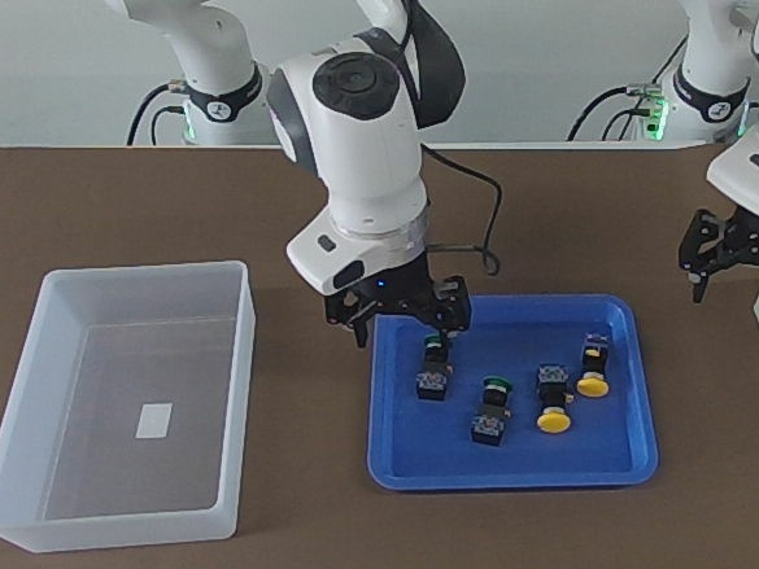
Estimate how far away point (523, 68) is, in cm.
191.7
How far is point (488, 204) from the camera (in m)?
1.181
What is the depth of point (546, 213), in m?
1.170
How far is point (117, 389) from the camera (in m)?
0.979
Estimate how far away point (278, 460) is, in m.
0.934
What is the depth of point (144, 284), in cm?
99.9
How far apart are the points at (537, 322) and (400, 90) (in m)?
0.485
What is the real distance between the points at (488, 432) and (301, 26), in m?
1.206
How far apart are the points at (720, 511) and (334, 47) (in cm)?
64.8
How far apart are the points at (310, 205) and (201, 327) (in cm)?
24.9
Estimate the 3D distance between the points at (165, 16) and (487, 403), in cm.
70.6
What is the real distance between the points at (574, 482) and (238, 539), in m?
0.380
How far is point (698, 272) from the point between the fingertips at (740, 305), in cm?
7.1
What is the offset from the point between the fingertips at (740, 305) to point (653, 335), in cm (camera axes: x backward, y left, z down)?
-21.7, 4.3, 4.0
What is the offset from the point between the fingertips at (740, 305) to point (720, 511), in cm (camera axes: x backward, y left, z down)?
-7.9, -0.4, 23.5
